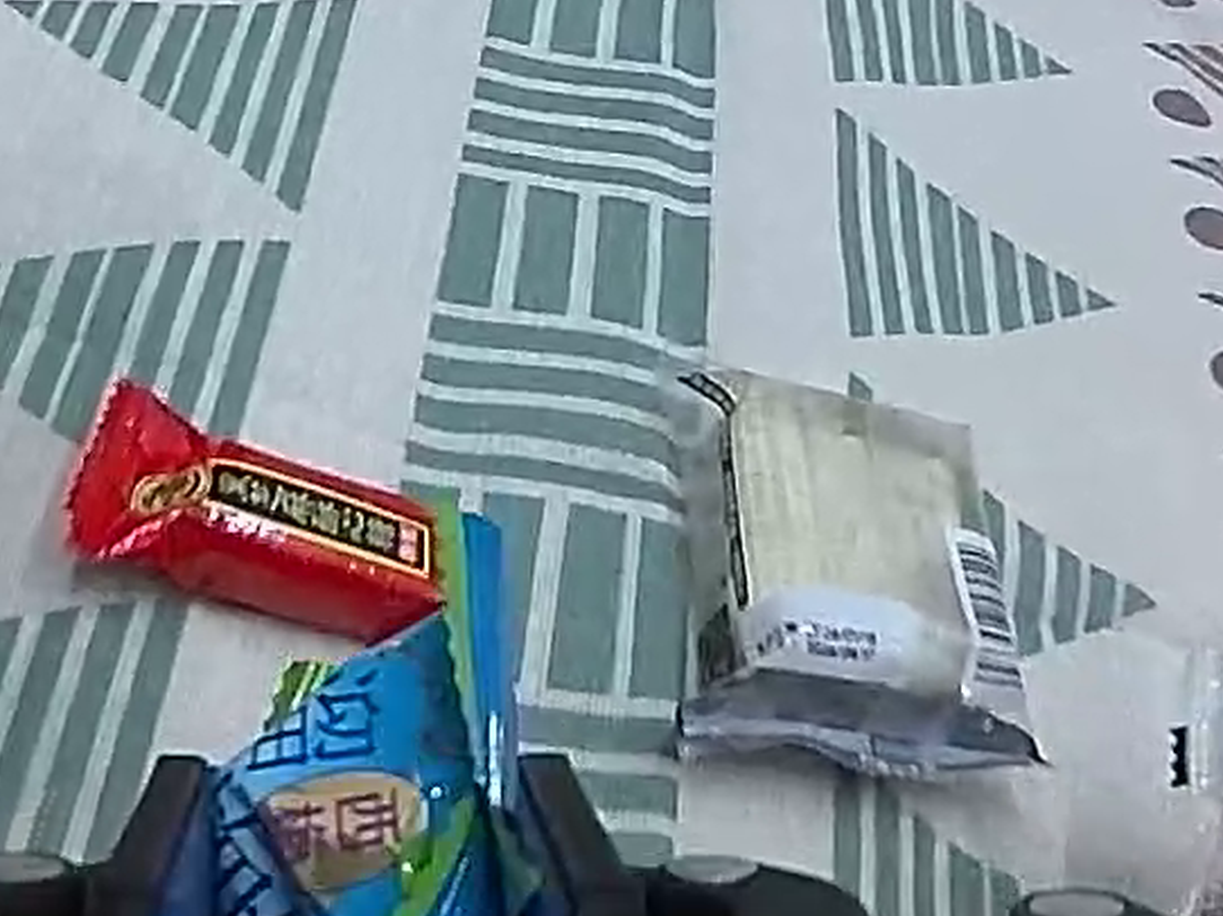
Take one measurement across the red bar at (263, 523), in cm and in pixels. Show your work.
Real size ≈ 2.6 cm
Endpoints: (230, 605), (290, 459)
Size in pixels = √((290 − 230)² + (605 − 459)²) = 158 px
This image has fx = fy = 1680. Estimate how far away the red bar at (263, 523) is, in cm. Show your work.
Distance from the camera = focal length × real size ÷ size in pixels = 1680 × 2.6 ÷ 158 = 27.6 cm
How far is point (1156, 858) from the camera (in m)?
0.28
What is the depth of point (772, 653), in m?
0.26
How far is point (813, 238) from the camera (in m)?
0.36
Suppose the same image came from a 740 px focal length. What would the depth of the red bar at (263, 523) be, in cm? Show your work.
Distance from the camera = focal length × real size ÷ size in pixels = 740 × 2.6 ÷ 158 = 12.2 cm
